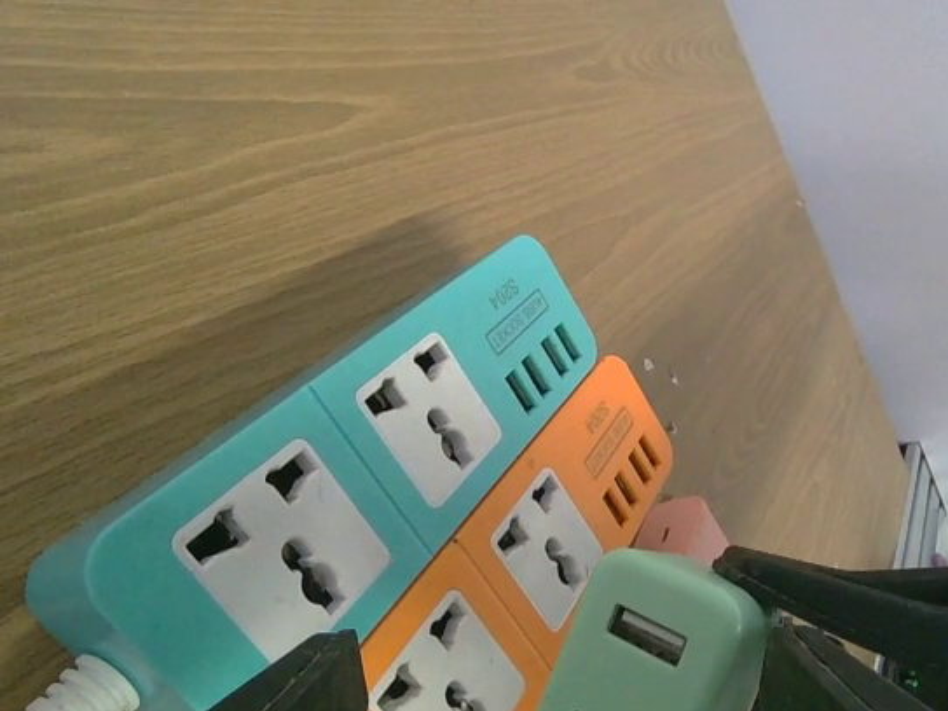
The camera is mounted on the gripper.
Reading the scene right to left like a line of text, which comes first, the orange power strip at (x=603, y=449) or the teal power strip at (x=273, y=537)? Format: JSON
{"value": "the orange power strip"}
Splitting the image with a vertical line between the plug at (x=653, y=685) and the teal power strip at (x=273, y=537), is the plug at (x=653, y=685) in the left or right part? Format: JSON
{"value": "right"}
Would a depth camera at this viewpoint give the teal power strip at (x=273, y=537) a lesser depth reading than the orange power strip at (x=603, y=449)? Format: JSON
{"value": "yes"}
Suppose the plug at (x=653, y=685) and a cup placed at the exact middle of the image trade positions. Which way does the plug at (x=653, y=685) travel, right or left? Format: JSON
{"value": "left"}
